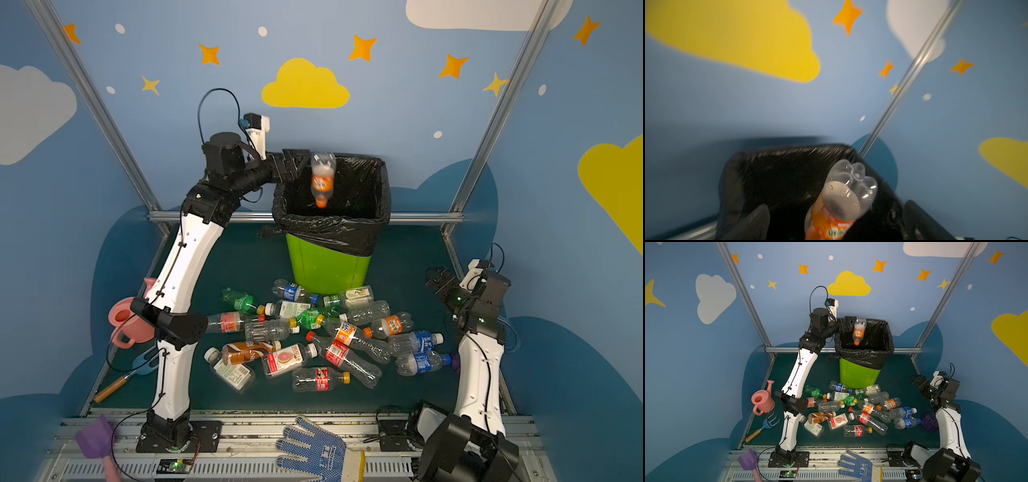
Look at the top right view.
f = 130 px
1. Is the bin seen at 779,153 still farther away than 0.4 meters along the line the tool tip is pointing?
No
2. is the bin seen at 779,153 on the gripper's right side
No
